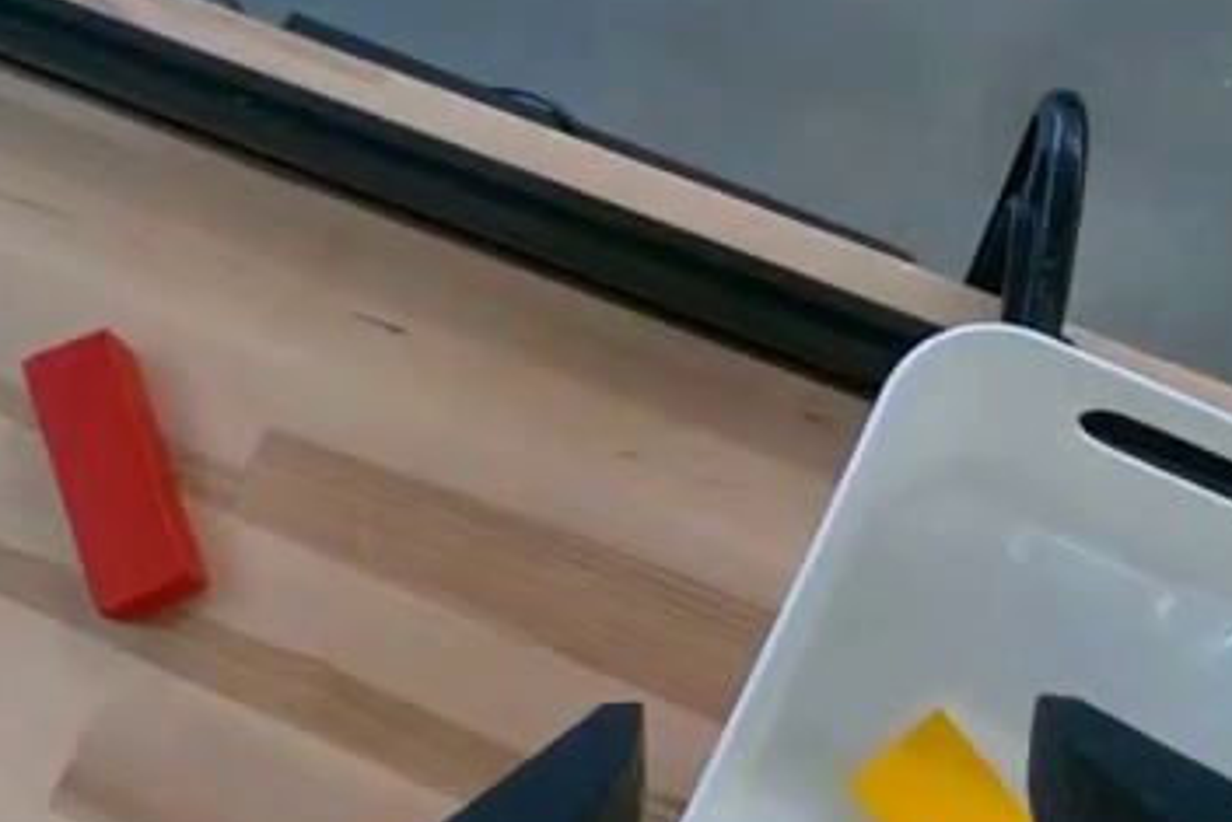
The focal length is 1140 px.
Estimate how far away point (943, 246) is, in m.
1.284
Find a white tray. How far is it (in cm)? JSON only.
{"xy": [1027, 568], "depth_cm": 30.8}
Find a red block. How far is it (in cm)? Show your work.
Pixel: (141, 568)
Opposite edges: (73, 339), (156, 610)
Size in the image = sqrt((156 - 73)**2 + (610 - 339)**2) = 283 px
Actual size ~ 8.0 cm
Distance = focal length * actual size / size in the image = 1140 * 8.0 / 283 = 32.2 cm
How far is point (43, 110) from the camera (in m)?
0.344
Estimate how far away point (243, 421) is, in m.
0.322
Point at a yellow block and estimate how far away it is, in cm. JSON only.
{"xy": [943, 806], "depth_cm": 28.1}
